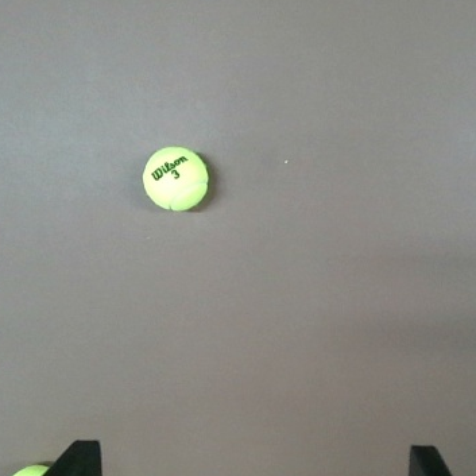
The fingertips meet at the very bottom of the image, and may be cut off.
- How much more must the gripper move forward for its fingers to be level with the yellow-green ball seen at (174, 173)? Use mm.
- 396 mm forward.
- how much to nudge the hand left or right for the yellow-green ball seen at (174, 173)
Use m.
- Close to 0.110 m to the left.
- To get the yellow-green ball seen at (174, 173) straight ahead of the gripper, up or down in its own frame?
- The gripper should go up.
